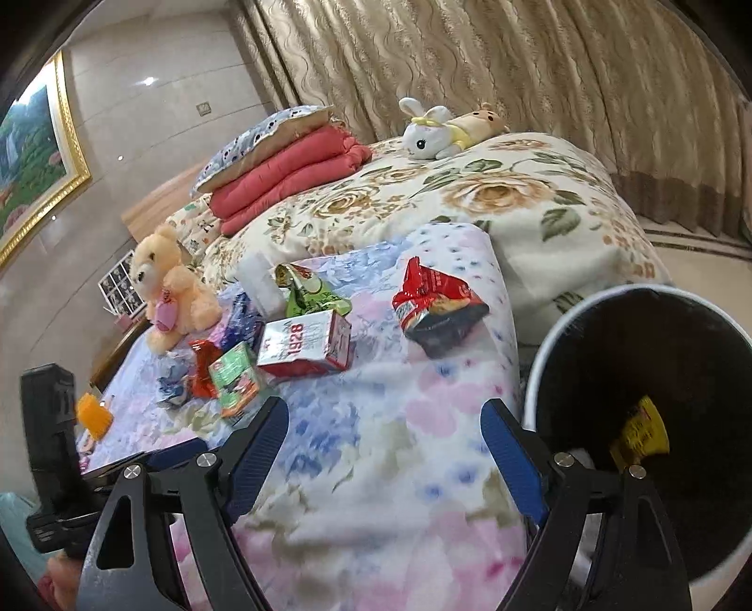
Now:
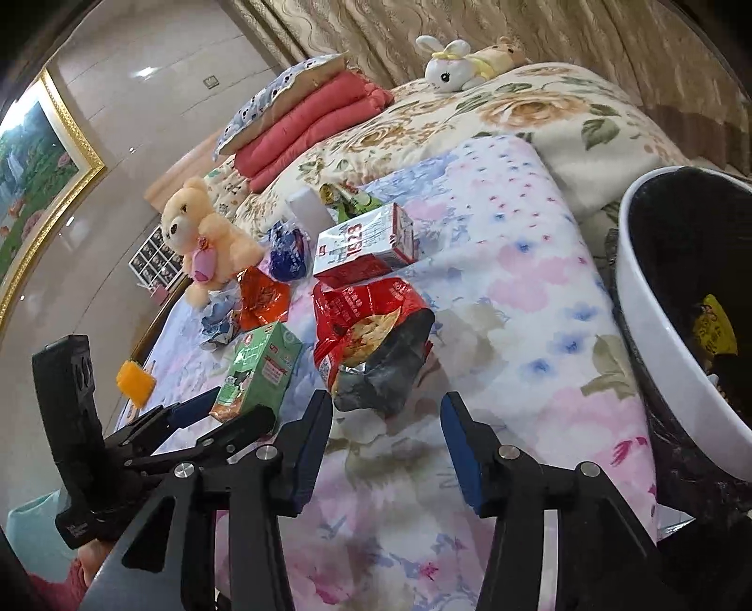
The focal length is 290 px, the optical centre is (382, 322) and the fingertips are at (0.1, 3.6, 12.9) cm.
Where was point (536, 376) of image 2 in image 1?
[430, 498]
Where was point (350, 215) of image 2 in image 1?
[298, 304]
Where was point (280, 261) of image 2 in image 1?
[234, 334]
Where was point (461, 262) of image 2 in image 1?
[386, 379]
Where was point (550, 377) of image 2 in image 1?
[441, 501]
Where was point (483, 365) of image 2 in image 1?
[388, 481]
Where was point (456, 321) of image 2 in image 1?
[373, 435]
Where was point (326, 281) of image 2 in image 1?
[270, 371]
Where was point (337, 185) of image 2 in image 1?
[292, 268]
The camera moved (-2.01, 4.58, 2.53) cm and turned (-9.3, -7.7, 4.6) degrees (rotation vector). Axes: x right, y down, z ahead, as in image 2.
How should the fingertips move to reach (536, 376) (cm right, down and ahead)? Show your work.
In image 1: (430, 498)
Lens distortion: too large to triangulate
Estimated depth ≈ 12.0 cm
Right of the camera ≈ 7.2 cm
Down from the camera ≈ 2.5 cm
From the fingertips = (right, down, depth) - fingertips = (7.2, 2.5, 12.0) - (0.1, 3.6, 12.9) = (7.1, -1.1, -0.9) cm
Would the fingertips close on that exact spot? no
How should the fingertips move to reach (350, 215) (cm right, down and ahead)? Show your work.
In image 1: (298, 304)
Lens distortion: too large to triangulate
Estimated depth ≈ 29.2 cm
Right of the camera ≈ -3.4 cm
Down from the camera ≈ -11.4 cm
From the fingertips = (right, down, depth) - fingertips = (-3.4, -11.4, 29.2) - (0.1, 3.6, 12.9) = (-3.5, -15.0, 16.3) cm
Would the fingertips close on that exact spot? no
